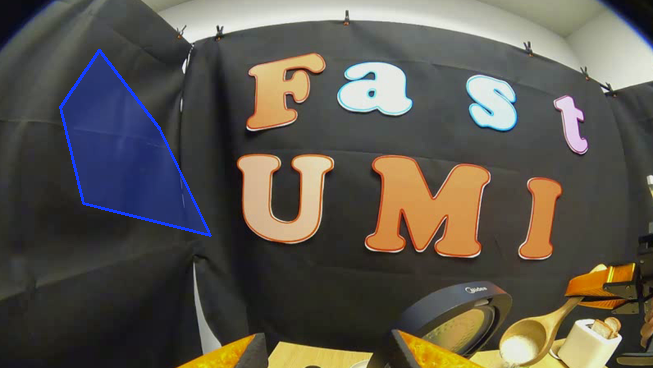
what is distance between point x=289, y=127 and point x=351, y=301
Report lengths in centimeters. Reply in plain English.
Approximately 68 centimetres.

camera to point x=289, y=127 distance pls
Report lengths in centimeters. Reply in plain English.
Estimated at 85 centimetres.

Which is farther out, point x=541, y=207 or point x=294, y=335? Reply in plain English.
That would be point x=294, y=335.

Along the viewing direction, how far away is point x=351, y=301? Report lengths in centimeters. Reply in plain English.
It's about 77 centimetres away.

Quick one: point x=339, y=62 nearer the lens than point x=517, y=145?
nope

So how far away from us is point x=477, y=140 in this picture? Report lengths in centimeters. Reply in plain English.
Estimated at 74 centimetres.

